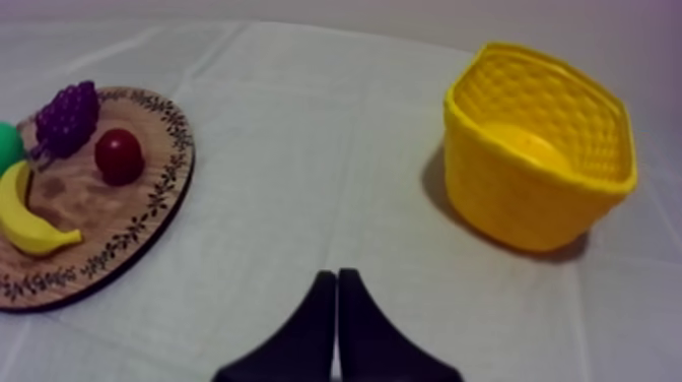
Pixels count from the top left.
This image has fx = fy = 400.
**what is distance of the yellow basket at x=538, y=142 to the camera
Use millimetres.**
451 millimetres

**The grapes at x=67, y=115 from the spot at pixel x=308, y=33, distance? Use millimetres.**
381 millimetres

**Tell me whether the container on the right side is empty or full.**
It is empty.

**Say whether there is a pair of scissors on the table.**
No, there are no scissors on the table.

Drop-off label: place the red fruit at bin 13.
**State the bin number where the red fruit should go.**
Bin 13

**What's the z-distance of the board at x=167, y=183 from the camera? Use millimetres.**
332 millimetres

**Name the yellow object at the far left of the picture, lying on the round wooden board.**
A toy banana

